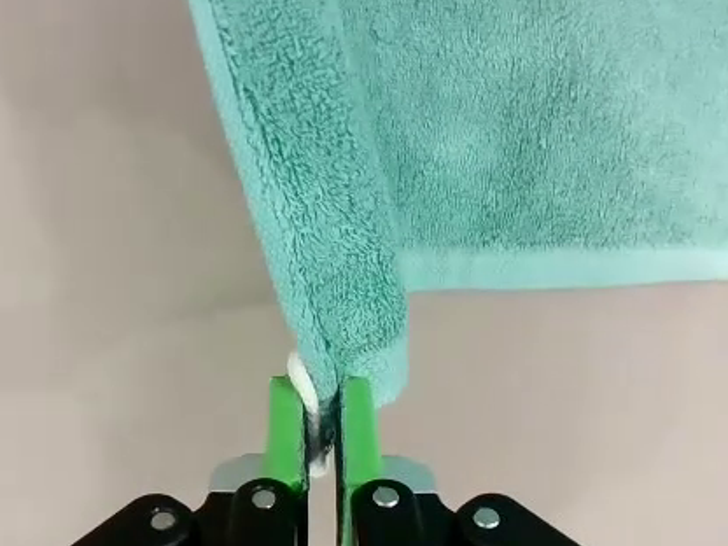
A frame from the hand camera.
Operator: what's the real distance the towel @ <560, 37> to the spot at <487, 196>
(in meters)
Robot: 0.069 m.
Operator: what depth is the towel @ <560, 37> at
(in meters)
Robot: 0.224 m.
Operator: please estimate depth for the spot at <135, 23>
(in meters)
Robot: 0.194 m.
Operator: distance the spot at <238, 350> and the spot at <135, 23>
(in meters)
Robot: 0.135 m.
Operator: The spot at <660, 144> from the spot at <177, 135>, distance? (in meters)
Robot: 0.199 m.
Operator: What's the camera's distance to the spot at <177, 135>? (in meters)
Robot: 0.214 m.
Operator: What's the camera depth reading for the spot at <238, 350>? (in meters)
Robot: 0.256 m.
Operator: Find the real distance, not the image one, between the spot at <655, 139> and the spot at <105, 387>. (in meters)
Robot: 0.258 m.
